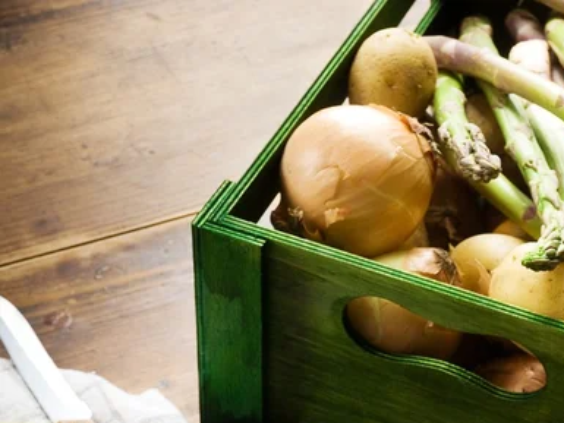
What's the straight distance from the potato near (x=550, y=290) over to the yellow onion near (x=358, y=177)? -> 12 cm.
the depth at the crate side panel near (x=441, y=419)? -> 112 cm.
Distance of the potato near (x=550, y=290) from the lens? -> 107 cm.
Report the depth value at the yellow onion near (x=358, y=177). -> 109 cm.
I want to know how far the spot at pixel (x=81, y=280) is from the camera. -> 128 cm.
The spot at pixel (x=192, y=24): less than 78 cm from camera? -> No.
